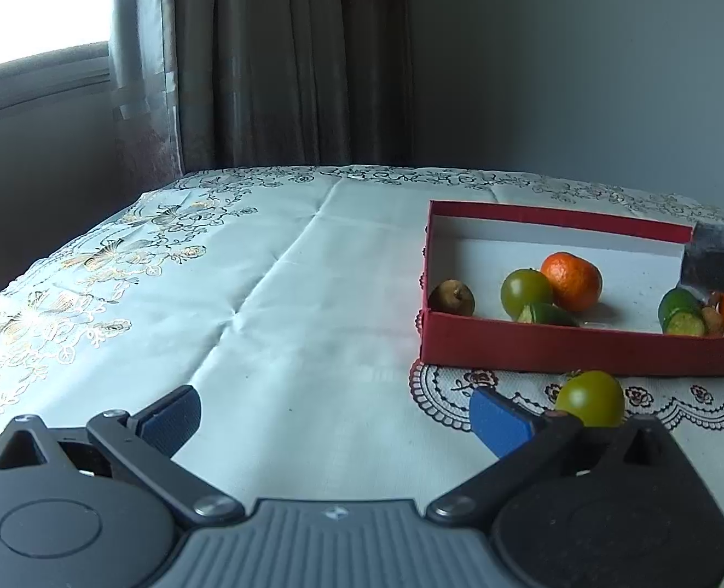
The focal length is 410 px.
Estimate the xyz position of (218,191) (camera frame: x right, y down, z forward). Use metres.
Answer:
(-0.191, -0.138, 0.510)

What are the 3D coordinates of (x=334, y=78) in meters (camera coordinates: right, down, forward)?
(-0.060, -0.518, 0.885)

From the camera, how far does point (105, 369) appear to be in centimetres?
21.2

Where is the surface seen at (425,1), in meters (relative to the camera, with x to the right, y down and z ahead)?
(0.218, -0.928, 1.050)

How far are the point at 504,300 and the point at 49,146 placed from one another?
31.26 inches

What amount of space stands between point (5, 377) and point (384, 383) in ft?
0.827

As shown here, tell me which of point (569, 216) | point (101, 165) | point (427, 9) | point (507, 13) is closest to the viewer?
point (569, 216)

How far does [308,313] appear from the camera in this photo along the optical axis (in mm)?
266

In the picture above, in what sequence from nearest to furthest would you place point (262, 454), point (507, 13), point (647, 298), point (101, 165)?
1. point (262, 454)
2. point (647, 298)
3. point (101, 165)
4. point (507, 13)

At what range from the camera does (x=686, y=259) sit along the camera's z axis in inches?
9.77

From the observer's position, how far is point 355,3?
95.6 centimetres

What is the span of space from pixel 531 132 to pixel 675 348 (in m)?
1.090

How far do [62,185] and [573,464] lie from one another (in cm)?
84.7

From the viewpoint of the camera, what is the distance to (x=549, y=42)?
0.925 m

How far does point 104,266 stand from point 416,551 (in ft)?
1.272

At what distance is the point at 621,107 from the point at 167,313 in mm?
1213

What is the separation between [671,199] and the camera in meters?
0.538

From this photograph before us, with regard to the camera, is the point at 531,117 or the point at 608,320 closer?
the point at 608,320

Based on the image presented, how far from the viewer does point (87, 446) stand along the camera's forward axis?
79mm

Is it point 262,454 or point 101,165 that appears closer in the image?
point 262,454

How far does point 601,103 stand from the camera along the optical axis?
928mm

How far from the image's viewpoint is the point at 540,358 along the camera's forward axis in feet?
0.669

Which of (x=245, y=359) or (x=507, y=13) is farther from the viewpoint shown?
(x=507, y=13)
